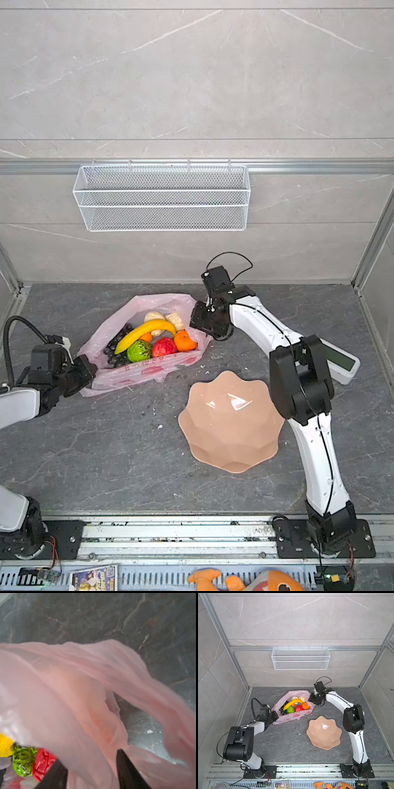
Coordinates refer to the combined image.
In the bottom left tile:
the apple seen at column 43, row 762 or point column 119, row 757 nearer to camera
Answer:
point column 119, row 757
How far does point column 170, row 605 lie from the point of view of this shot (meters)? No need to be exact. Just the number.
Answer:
0.12
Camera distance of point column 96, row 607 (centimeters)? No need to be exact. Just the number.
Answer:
16
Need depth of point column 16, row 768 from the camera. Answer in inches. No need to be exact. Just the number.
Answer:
7
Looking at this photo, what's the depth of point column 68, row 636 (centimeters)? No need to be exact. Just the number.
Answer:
18
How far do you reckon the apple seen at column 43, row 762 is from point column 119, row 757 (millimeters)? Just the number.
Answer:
124
